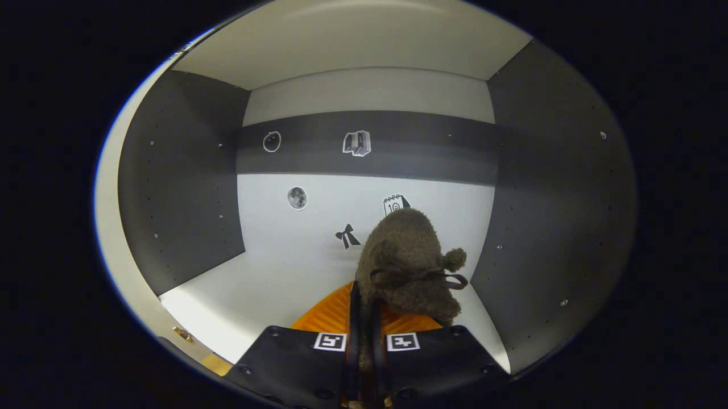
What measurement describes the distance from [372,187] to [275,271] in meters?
0.253

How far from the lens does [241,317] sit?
0.155 metres

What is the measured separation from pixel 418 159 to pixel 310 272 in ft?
0.967

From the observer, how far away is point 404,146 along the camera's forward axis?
25.9cm

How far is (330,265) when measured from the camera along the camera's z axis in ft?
1.035

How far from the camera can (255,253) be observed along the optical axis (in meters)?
0.343

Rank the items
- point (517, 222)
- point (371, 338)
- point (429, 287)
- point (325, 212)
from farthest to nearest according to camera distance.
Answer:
point (325, 212)
point (517, 222)
point (429, 287)
point (371, 338)

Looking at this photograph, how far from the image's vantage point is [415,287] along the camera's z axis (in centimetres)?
10.4

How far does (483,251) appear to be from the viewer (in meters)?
0.261

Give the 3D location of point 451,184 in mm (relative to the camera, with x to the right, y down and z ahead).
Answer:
(136, -43, 258)

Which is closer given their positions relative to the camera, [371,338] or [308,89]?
[371,338]

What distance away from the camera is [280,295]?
0.758 feet

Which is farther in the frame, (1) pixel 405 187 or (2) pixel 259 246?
(2) pixel 259 246

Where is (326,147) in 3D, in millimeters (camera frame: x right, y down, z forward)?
(-62, -114, 277)

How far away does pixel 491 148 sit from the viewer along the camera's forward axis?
0.765 ft

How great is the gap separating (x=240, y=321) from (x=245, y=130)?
392 millimetres

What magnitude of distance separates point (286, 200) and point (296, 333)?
28.0 cm

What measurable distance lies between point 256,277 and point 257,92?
0.442 meters

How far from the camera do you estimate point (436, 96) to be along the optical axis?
0.760 ft

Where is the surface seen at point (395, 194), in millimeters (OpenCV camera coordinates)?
(48, -25, 275)

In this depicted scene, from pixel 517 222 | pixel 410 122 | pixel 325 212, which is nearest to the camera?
pixel 517 222

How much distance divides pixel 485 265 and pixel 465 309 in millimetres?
90

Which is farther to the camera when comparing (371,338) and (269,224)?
(269,224)
